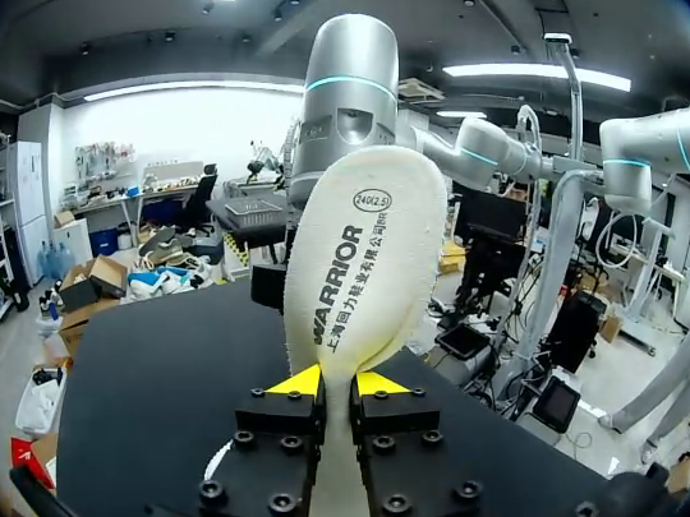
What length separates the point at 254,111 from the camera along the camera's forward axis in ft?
13.532

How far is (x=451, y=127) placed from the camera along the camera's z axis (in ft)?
20.406

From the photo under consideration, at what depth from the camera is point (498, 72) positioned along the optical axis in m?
2.425

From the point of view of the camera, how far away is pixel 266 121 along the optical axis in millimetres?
4303

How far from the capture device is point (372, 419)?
7.0cm

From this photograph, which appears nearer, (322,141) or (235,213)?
(322,141)

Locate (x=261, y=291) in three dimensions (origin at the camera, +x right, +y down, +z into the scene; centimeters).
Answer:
(-6.6, 2.6, 20.4)

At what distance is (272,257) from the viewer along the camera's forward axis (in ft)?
5.004

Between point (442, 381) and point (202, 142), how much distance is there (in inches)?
189.27

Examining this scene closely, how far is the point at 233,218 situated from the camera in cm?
139.0

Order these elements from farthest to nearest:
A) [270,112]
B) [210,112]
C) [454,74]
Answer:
[270,112], [210,112], [454,74]

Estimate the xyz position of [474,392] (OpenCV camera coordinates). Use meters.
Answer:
(0.646, 0.655, 1.105)

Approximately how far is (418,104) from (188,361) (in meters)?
6.525

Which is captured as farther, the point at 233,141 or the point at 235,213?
the point at 233,141

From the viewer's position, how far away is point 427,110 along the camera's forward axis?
5556mm

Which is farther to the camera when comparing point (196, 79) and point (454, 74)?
point (196, 79)

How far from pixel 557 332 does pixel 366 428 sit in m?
1.578

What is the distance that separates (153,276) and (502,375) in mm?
1723

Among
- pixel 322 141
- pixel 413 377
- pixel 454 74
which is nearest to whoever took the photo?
pixel 322 141

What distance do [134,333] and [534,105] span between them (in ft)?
18.729

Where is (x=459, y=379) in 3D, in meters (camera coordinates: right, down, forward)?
(0.533, 0.556, 1.080)

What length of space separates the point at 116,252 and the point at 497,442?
4478 millimetres

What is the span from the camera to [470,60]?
3.148 metres
